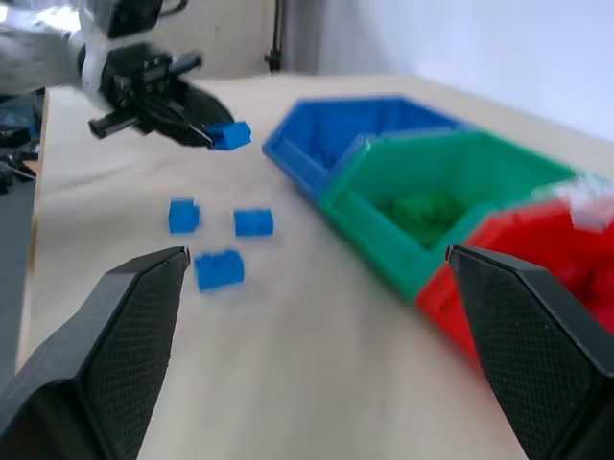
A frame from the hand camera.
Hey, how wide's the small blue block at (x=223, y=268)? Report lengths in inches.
Around 0.8in.
